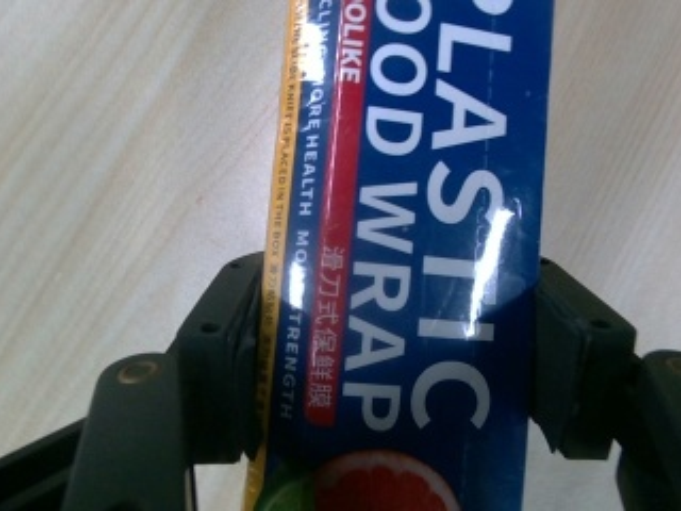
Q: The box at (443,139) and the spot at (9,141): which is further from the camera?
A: the spot at (9,141)
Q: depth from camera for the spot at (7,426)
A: around 0.129 m
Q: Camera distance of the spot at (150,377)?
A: around 0.065 m
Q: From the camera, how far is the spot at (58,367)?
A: around 0.131 m
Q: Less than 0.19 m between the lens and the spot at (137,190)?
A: yes
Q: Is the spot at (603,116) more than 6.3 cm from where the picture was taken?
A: yes
